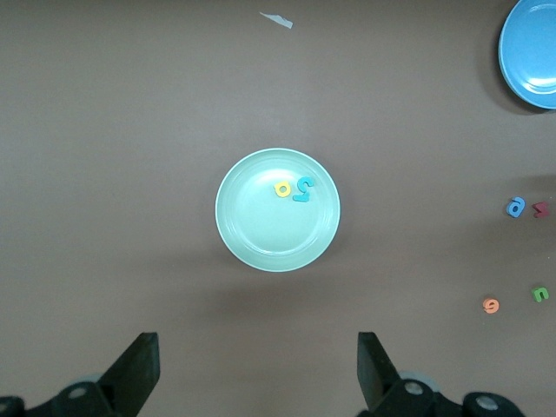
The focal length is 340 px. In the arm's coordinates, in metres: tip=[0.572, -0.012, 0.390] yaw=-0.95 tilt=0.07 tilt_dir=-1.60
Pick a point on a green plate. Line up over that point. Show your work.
Green plate: at (276, 219)
Where the gripper would land: (261, 219)
Gap right in the image ≈ 0.024 m
Gap up in the image ≈ 0.000 m
Image right, in the arm's axes = (cos(yaw), sin(yaw)) = (cos(-0.95), sin(-0.95)) = (0.582, -0.813)
Image up, in the arm's axes = (-sin(yaw), cos(yaw)) = (0.813, 0.582)
Move = gap right · image right + gap up · image up = 0.024 · (0.582, -0.813) + 0.000 · (0.813, 0.582) = (0.014, -0.020) m
Target = tip + move = (0.572, -0.012) + (0.014, -0.020) = (0.586, -0.032) m
Distance to move = √(0.014² + (-0.020)²) = 0.024 m
Lined up already (within 0.02 m)? 0.024 ≥ 0.02, so no
